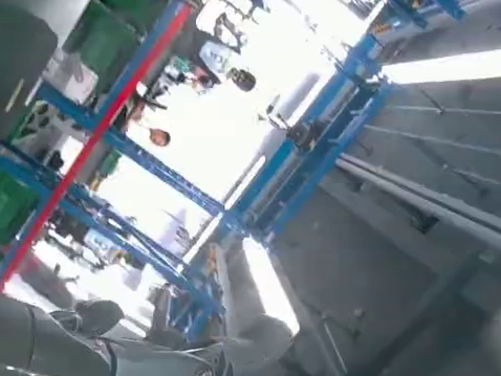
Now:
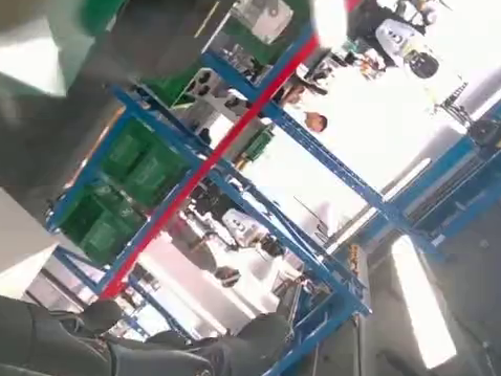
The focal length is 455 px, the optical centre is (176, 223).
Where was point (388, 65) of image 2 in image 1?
[214, 82]
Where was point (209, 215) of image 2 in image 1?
[70, 238]
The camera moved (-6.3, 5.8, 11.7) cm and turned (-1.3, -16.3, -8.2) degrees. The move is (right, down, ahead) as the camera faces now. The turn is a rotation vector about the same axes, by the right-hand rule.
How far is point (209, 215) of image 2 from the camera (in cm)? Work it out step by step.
In image 1: (70, 238)
Lens distortion: small
Without the rotation = (70, 238) rotated by (1.3, 16.3, 8.2) degrees = (201, 222)
Disparity in x = 201 - 209 = -8 px, too small to triangulate
Depth by eye ≈ 368.5 cm
